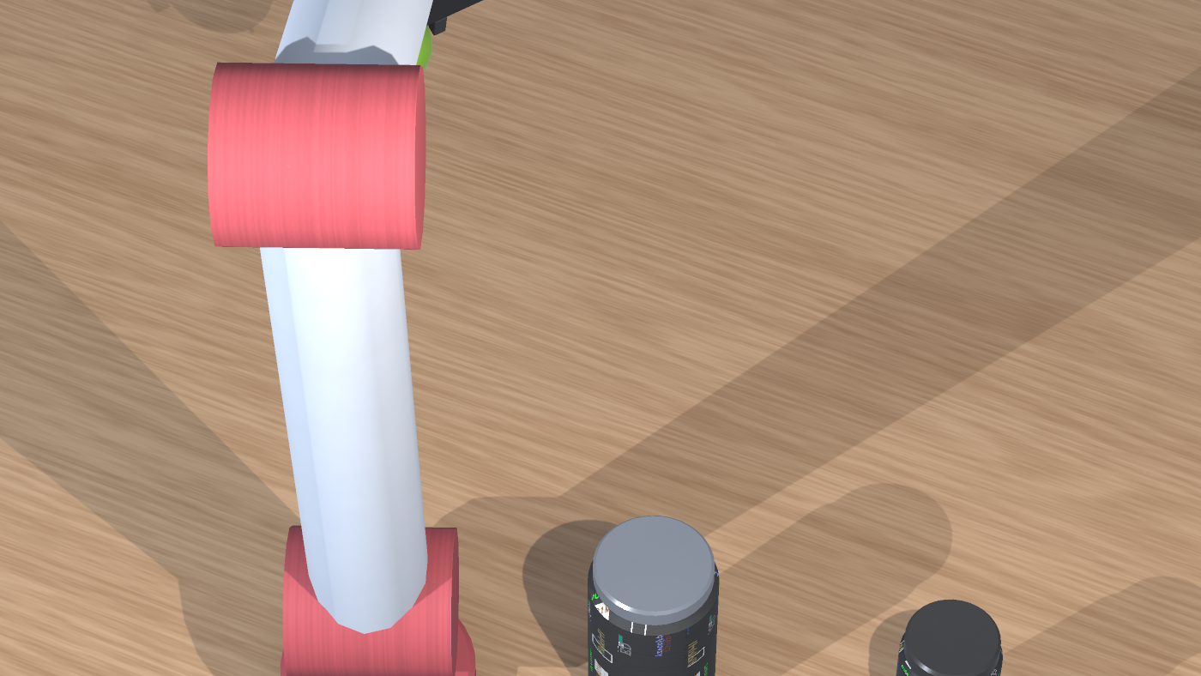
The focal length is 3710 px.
- Give the depth of the point at (x=463, y=167) relative to the camera. I need it in feet. A rough figure will do.
- 9 ft
- What's the range from the camera to the jar at (x=652, y=601) in feet? A rough figure will do.
- 8 ft
- Is the point at (x=461, y=658) more distant from the camera than 20 ft?
- No
- how far away is the point at (x=366, y=175) from the camera in this shot
I need it in feet. A rough figure will do.
- 6 ft
- Please compute the straight-line distance between the point at (x=366, y=175) and the point at (x=636, y=640). I need it in feet. A rough figure will do.
- 2 ft
- What's the spatial distance between the point at (x=19, y=280) and the jar at (x=652, y=601) in feet? A rough figure will do.
- 2 ft
